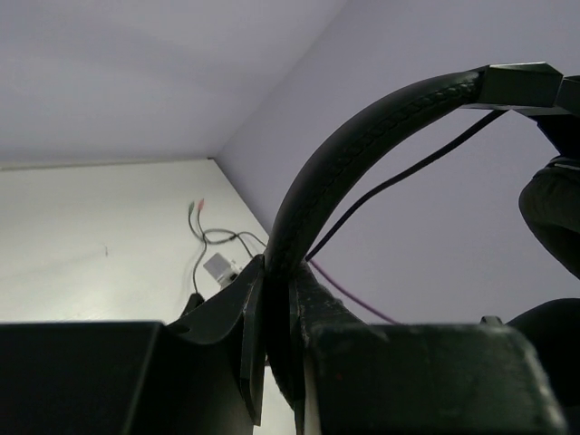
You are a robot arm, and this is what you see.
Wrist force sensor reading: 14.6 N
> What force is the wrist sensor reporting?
14.6 N
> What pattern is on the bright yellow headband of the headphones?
The headband is black, not yellow.
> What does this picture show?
Black over-ear headphones are seen up close at the gripper, with a white surface, some cables and a plain pale wall behind them.
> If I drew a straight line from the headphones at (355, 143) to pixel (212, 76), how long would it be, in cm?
72.2 cm
